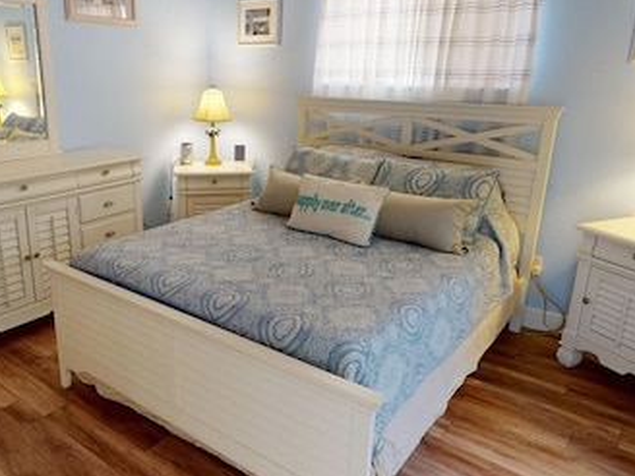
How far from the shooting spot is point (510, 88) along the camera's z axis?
308 cm

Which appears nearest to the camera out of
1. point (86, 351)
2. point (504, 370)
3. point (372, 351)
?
point (372, 351)

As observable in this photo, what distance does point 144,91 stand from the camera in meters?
3.53

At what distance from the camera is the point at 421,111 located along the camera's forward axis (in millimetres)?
3239

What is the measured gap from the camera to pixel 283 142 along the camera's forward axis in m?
3.86

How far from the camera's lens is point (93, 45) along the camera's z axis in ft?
10.2

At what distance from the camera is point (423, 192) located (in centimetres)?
288

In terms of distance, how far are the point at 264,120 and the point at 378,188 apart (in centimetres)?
151

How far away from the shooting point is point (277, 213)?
290cm

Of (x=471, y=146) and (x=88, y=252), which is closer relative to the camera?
(x=88, y=252)

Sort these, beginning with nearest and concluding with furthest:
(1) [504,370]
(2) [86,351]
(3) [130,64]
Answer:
(2) [86,351] < (1) [504,370] < (3) [130,64]

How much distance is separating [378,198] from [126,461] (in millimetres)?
1571

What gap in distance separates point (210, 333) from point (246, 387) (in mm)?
207

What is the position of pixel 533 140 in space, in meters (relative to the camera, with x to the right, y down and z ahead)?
(1.07, -0.51, 3.07)

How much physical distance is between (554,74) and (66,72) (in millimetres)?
2653

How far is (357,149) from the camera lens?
3298 mm

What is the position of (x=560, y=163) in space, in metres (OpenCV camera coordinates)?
(1.19, -0.39, 3.08)

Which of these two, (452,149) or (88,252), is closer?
(88,252)

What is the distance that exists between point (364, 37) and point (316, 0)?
0.44 metres

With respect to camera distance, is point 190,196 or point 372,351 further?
point 190,196

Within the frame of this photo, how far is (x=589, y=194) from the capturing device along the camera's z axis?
3.06 meters

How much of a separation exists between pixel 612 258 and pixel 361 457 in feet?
5.46

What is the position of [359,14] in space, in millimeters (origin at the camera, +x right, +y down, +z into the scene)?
(223, -1349, 3342)
